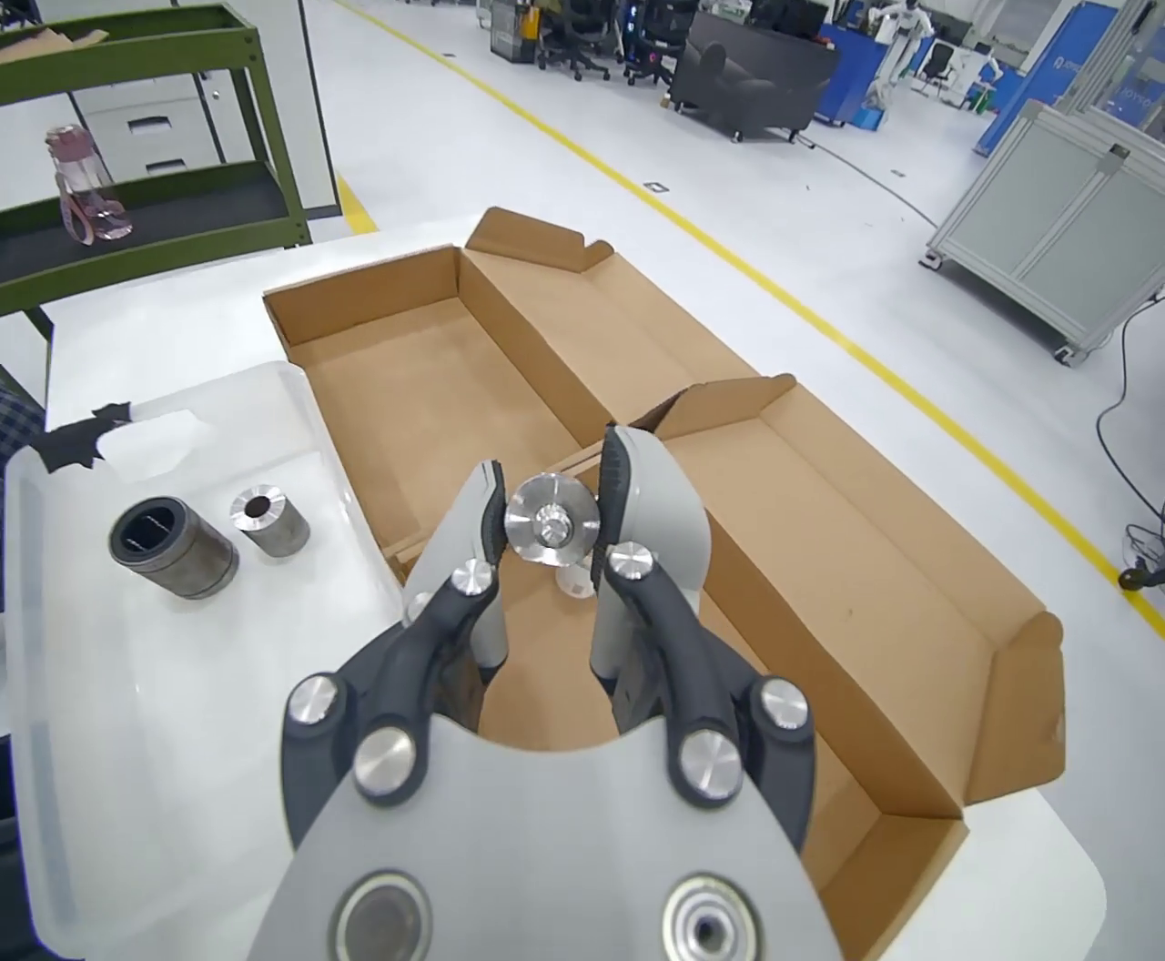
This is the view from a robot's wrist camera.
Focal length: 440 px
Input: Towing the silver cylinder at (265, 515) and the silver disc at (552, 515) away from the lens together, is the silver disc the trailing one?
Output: yes
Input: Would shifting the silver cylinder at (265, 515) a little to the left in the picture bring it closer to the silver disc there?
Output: no
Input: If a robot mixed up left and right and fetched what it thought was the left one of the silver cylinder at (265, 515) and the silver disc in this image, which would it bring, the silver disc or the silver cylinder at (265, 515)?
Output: the silver disc
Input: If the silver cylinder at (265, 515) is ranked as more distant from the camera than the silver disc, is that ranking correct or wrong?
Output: correct
